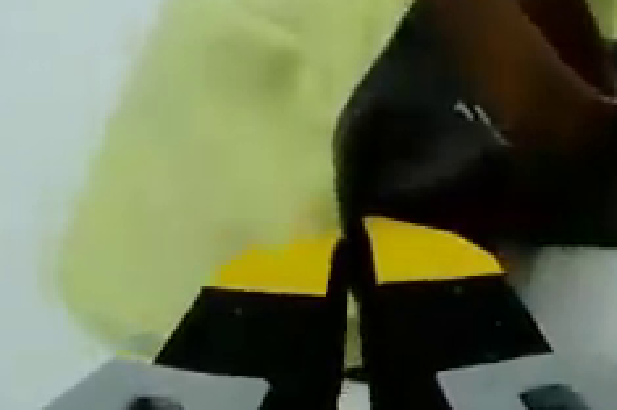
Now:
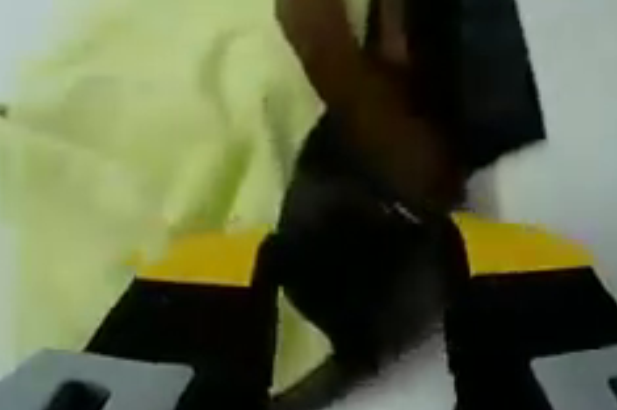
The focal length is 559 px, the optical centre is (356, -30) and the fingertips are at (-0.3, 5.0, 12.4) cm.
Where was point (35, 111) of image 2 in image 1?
[248, 4]
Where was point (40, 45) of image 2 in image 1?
out of view
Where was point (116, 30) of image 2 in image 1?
out of view
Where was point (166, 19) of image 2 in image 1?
out of view
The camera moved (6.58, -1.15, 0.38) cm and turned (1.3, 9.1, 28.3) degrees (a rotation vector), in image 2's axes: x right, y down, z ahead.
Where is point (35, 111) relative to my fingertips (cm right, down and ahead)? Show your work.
Same point in image 1: (248, 4)
Lens distortion: too large to triangulate
Estimated depth ≈ 18.5 cm
Right of the camera ≈ -12.4 cm
Down from the camera ≈ 5.5 cm
Offset = (right, down, depth) − fingertips = (-12.4, 5.5, 18.5) − (-0.3, 5.0, 12.4) = (-12.1, 0.5, 6.1) cm
Between the fingers? no
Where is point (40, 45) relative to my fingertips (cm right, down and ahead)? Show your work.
Same point in image 1: out of view, so can't triangulate
Estimated depth ≈ 30.4 cm
Right of the camera ≈ -19.6 cm
Down from the camera ≈ 4.7 cm
Offset = (right, down, depth) − fingertips = (-19.6, 4.7, 30.4) − (-0.3, 5.0, 12.4) = (-19.3, -0.3, 18.0) cm
Between the fingers? no
